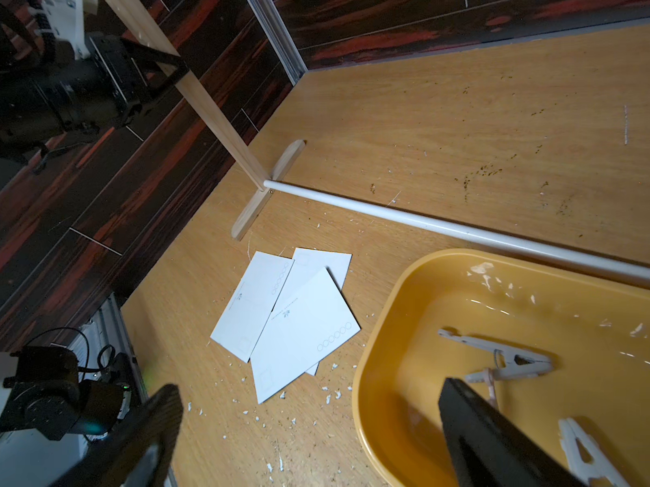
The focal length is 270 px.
<question>Distance from camera to pixel [574, 136] minus distance to pixel [607, 441]: what is it?
a) 25 centimeters b) 12 centimeters c) 55 centimeters</question>
<answer>b</answer>
<question>What's the z-distance of the yellow tray at pixel [375, 337] from the camera?
a) 46 centimeters b) 11 centimeters c) 22 centimeters d) 95 centimeters</question>
<answer>c</answer>
<question>How far is pixel [96, 313] from where the picture was taken?
a) 101 centimeters b) 60 centimeters</question>
<answer>b</answer>
<question>Tell which is farther away: pixel [156, 409] or pixel [532, 187].
a) pixel [532, 187] b) pixel [156, 409]</question>
<answer>a</answer>
